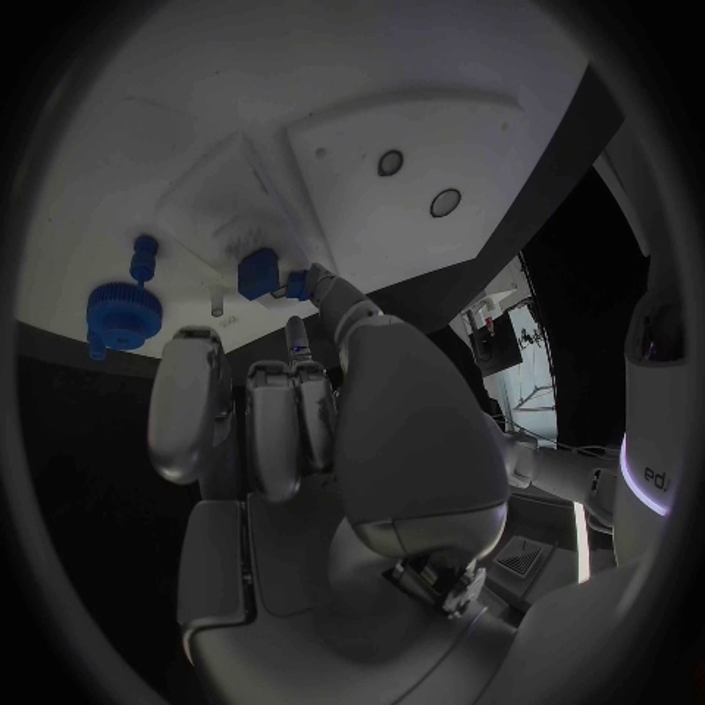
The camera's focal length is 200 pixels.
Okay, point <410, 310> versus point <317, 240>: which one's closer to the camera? point <317, 240>
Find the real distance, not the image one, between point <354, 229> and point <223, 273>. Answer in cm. 8.5cm
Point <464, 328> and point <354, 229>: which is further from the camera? point <464, 328>
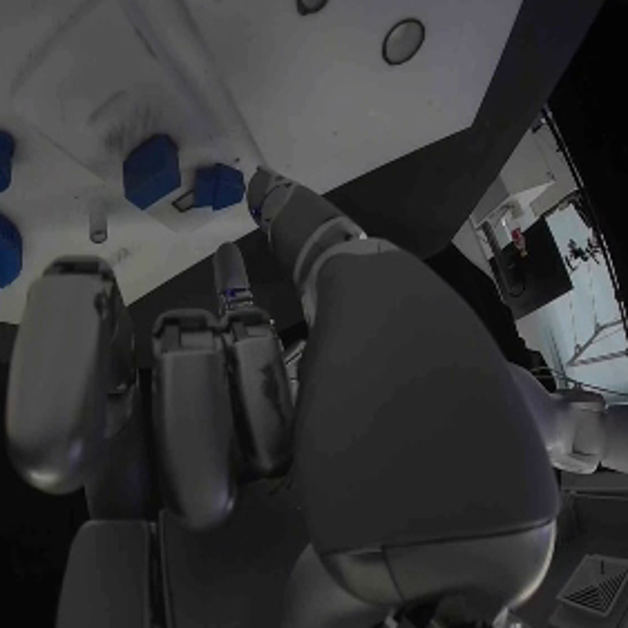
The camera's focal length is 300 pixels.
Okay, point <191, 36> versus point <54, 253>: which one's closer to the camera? point <191, 36>
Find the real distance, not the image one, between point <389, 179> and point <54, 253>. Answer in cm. 25.2cm
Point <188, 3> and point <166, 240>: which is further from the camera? point <166, 240>
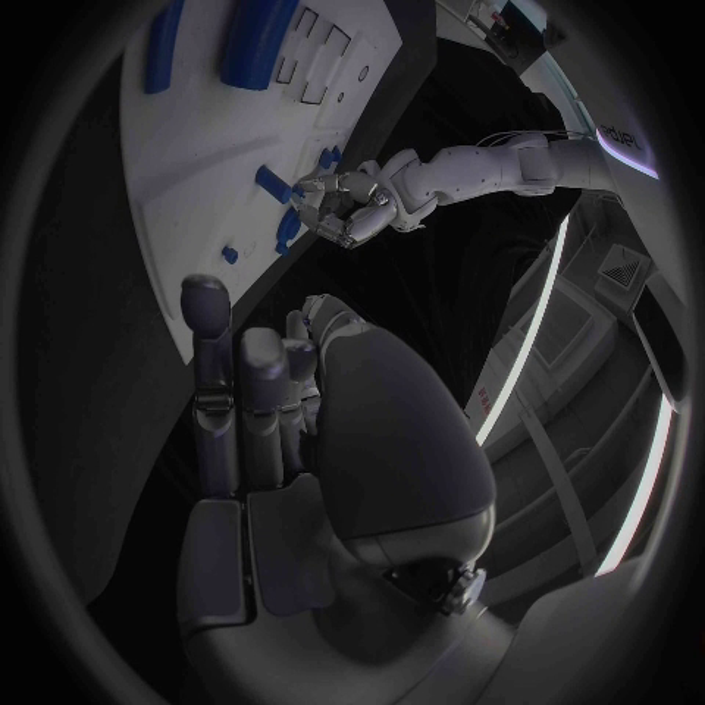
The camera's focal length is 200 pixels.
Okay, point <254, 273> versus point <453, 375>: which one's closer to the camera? point <254, 273>
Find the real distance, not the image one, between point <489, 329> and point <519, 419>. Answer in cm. 170.7cm
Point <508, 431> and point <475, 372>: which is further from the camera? point <508, 431>
